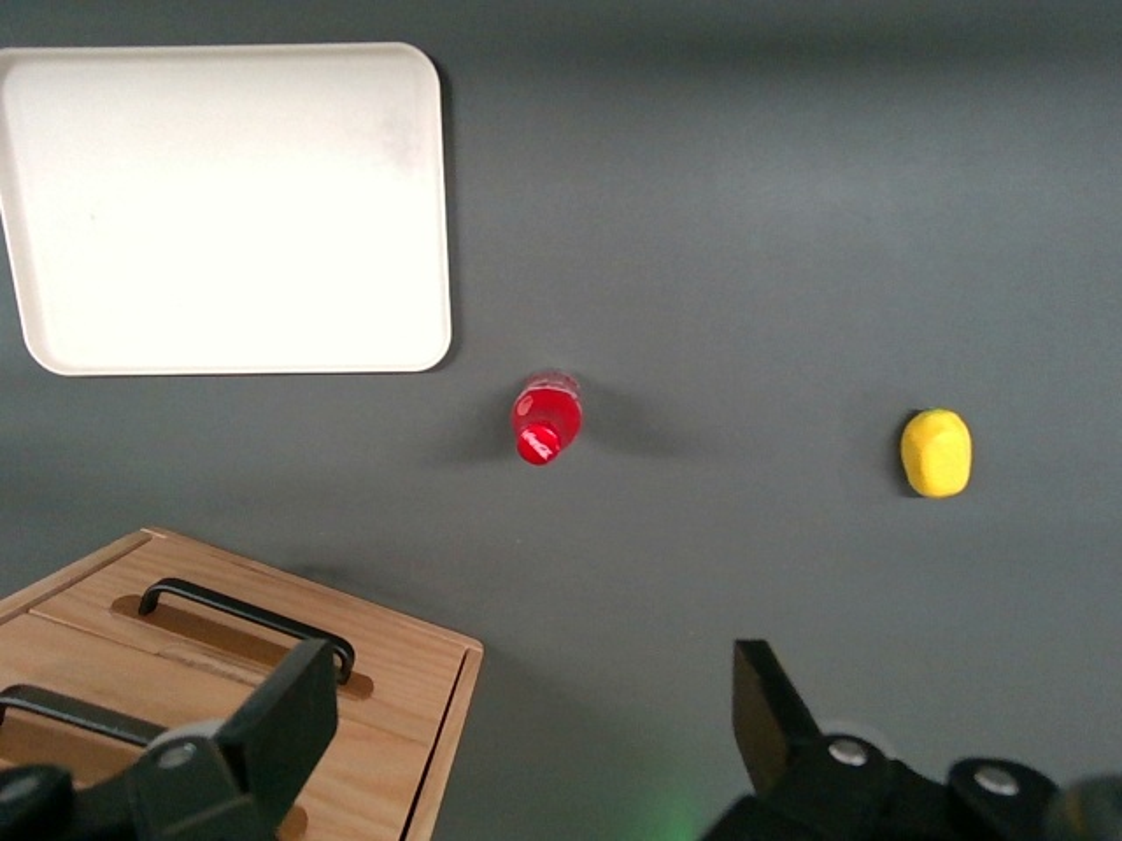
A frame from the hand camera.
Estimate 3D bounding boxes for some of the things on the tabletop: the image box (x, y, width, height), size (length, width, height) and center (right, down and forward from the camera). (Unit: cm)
red bottle: [512, 371, 70, 95]; [4.3, 3.9, 18.6]; [-0.8, -1.2, 51.4] cm
yellow lemon: [901, 408, 70, 90]; [7.6, 4.9, 4.1]; [32.9, 2.7, 59.0] cm

